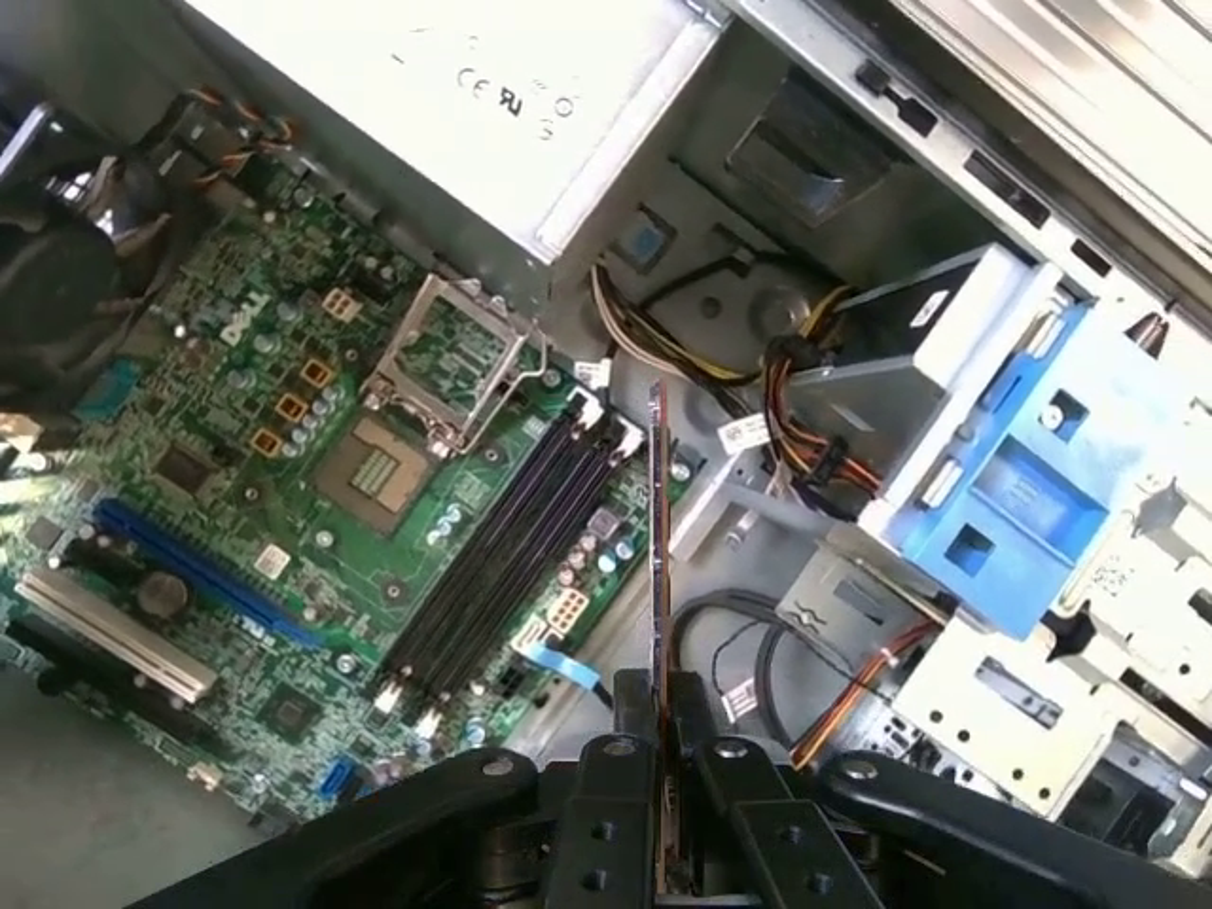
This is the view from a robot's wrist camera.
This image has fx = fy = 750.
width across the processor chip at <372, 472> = 1.6 inches
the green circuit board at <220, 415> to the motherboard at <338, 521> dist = 2.7 inches
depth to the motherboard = 13.0 inches
